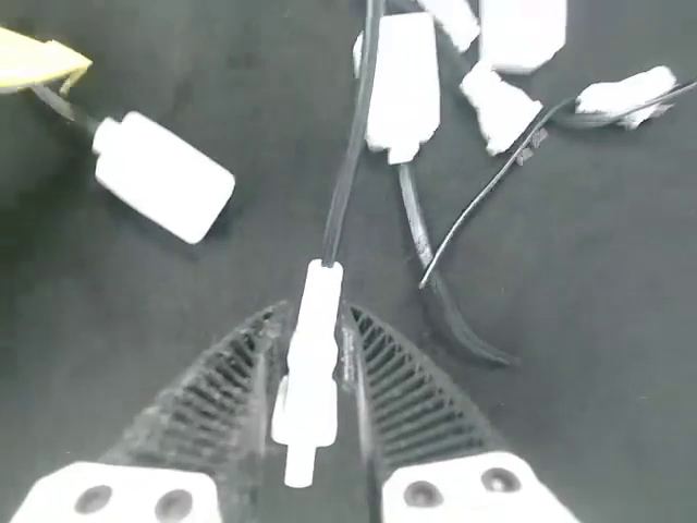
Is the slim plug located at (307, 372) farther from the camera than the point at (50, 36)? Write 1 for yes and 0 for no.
0
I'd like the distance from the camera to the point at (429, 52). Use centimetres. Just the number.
23.4
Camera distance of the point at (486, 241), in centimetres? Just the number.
25.6
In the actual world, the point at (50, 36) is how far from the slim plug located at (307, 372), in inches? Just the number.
7.3
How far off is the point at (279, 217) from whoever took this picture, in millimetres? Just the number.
231
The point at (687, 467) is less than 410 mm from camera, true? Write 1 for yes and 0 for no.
1
